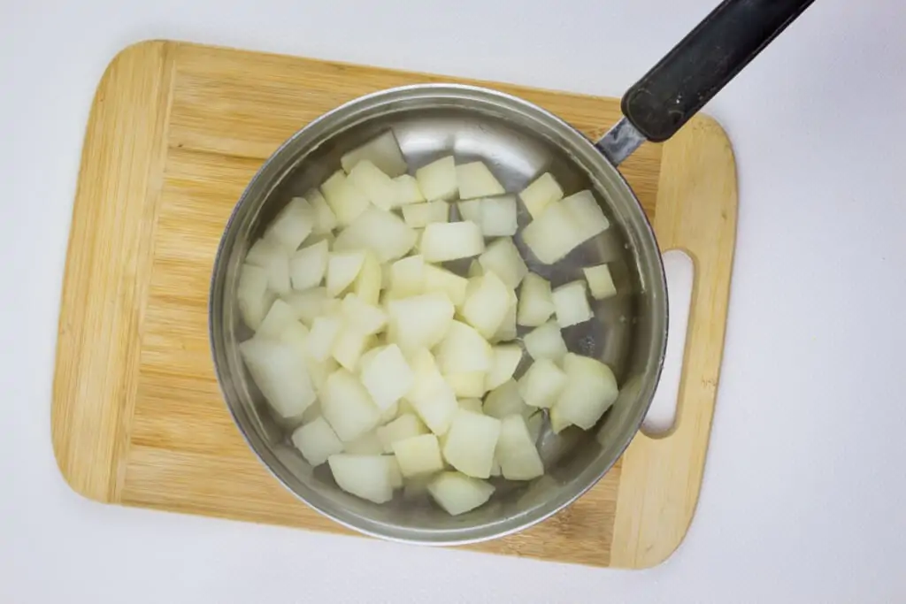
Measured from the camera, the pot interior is 627 millimeters away.
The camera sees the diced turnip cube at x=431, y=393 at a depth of 582 millimeters.
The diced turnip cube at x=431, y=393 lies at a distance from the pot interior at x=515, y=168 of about 122 millimeters.
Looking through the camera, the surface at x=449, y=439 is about 585 millimeters away.
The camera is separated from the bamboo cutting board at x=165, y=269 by 602 millimeters.
